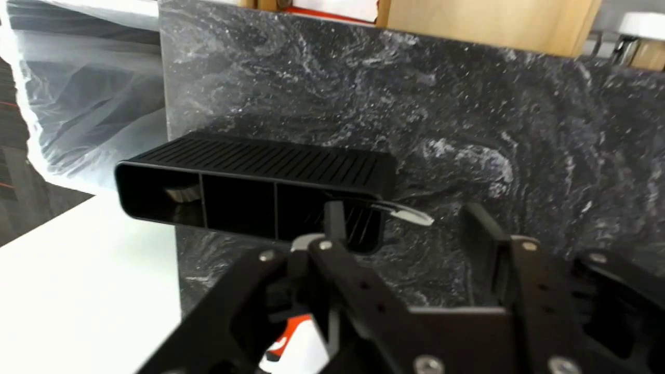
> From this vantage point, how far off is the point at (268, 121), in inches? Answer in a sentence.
The camera is 16.8 in from the point at (268, 121).
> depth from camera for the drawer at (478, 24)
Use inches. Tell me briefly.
Close to 18.4 in.
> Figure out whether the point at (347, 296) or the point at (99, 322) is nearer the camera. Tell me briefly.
the point at (347, 296)
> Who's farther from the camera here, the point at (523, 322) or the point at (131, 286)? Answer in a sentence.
The farther one is the point at (131, 286).
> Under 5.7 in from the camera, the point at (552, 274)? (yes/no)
Yes.
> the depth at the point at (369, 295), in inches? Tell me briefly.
Somewhere near 3.7 in.
